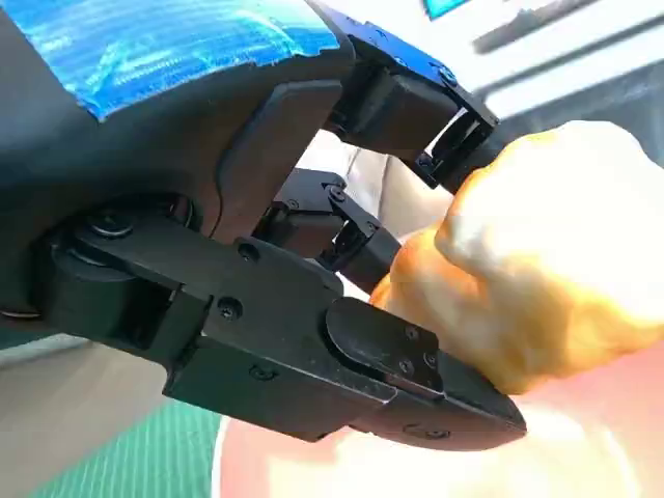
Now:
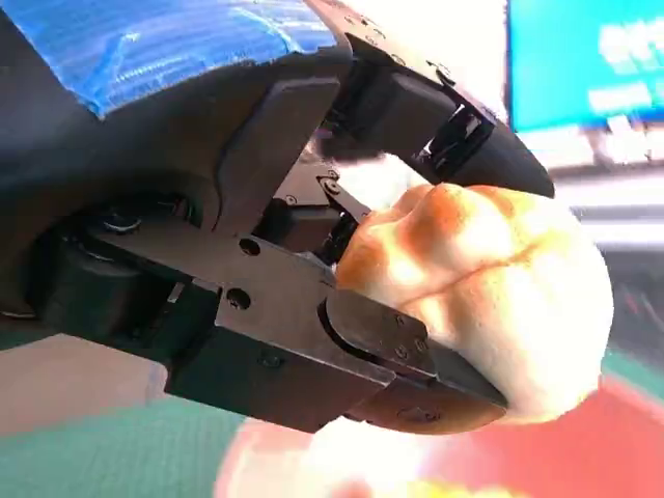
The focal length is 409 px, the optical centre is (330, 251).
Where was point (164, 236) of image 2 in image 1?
on the gripper
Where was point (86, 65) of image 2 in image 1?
moved
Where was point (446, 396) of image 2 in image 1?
on the gripper
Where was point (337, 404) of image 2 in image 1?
on the gripper
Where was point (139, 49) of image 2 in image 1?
moved
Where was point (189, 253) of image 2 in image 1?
on the gripper
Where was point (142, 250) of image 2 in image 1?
on the gripper
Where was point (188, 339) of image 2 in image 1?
on the gripper
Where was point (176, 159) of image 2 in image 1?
on the gripper
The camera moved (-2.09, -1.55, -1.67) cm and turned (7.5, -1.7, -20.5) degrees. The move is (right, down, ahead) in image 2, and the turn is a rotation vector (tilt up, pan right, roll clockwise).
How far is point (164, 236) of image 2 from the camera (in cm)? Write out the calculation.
Same point in image 1: it moves with the camera, so can't triangulate
Depth ~ 6.2 cm
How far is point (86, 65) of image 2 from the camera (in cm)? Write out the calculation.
Same point in image 1: it moved, so can't triangulate
Depth ~ 4.9 cm
